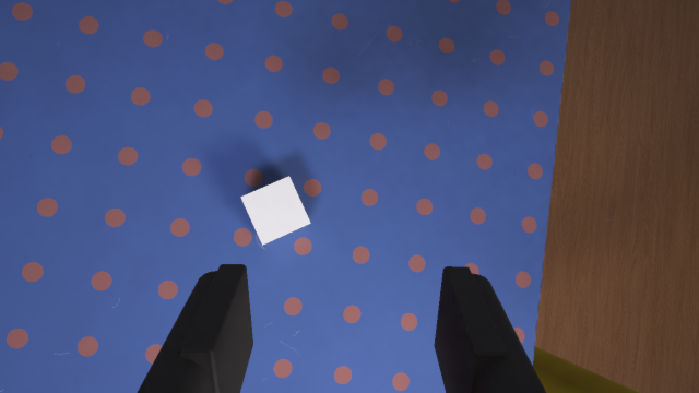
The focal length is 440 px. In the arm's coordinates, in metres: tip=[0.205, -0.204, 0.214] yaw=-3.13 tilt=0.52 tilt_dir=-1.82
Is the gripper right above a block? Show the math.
Block: pixel (275, 210)
Going straight down, the gripper lands at: (308, 265)
Offset right in the image ≈ -0.020 m
Offset up in the image ≈ 0.031 m
Image right, in the arm's axes = (cos(yaw), sin(yaw)) = (cos(-3.13), sin(-3.13)) = (-1.000, -0.012)
Image up, in the arm's axes = (-sin(yaw), cos(yaw)) = (0.012, -1.000)
Move = offset right · image right + offset up · image up = -0.020 · (-1.000, -0.012) + 0.031 · (0.012, -1.000) = (0.020, -0.031) m
New position = tip + move = (0.205, -0.204) + (0.020, -0.031) = (0.225, -0.235) m
Length of the move = √(0.020² + (-0.031)²) = 0.037 m
Lined up (within 0.02 m)? 0.037 ≥ 0.02, so no
